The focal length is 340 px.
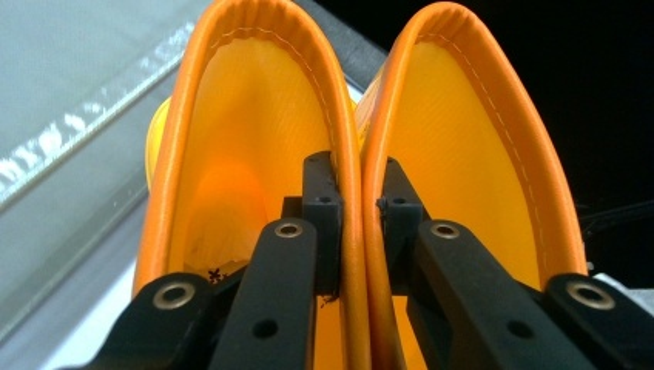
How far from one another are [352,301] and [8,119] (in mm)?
478

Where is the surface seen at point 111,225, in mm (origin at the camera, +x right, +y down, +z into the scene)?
(-244, 46, 377)

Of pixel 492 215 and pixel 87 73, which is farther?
pixel 87 73

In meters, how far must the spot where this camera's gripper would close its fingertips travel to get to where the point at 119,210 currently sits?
0.372

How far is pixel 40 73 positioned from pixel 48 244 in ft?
0.693

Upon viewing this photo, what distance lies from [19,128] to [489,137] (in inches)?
18.80

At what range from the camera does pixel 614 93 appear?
3.475 feet

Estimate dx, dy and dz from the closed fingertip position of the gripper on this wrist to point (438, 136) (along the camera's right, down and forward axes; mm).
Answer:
(58, -23, 80)

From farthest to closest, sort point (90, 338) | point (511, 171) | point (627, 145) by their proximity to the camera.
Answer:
point (627, 145) > point (90, 338) > point (511, 171)

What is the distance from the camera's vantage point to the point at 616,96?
41.90 inches

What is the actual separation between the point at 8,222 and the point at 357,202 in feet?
1.389

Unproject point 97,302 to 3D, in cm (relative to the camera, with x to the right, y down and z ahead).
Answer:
(-24.2, 12.4, 35.1)

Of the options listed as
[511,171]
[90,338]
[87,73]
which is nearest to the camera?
[511,171]

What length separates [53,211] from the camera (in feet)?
1.185

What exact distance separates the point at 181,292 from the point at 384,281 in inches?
1.83

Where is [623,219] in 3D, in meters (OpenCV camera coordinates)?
(1.085, 0.126, 1.215)

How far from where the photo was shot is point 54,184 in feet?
1.213

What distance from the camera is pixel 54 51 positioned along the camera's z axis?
41.5 centimetres

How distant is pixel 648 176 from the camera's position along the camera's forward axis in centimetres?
117.3

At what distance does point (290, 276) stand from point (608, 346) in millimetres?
52

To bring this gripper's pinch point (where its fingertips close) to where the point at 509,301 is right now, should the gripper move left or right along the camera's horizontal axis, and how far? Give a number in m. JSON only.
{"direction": "right", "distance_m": 0.026}

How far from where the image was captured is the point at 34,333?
325 millimetres

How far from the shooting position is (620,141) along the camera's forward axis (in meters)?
1.145

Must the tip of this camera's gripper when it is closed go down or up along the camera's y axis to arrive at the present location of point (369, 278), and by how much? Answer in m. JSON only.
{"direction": "down", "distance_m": 0.028}

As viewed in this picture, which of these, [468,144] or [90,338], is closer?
[468,144]

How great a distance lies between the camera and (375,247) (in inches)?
3.36

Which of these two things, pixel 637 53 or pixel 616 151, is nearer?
pixel 637 53
